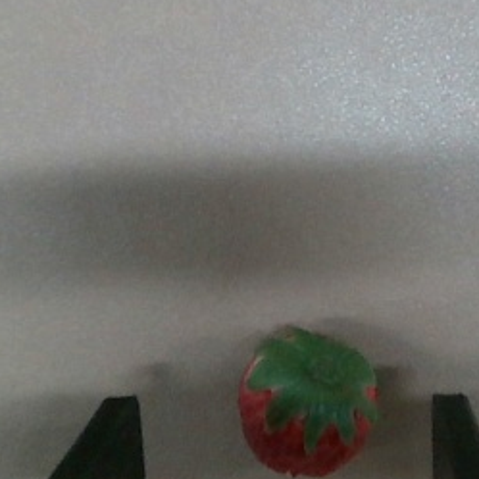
width of the small red strawberry at x=308, y=410 (cm)?
3cm
Estimate depth: the small red strawberry at x=308, y=410. Report lengths in cm.
15cm
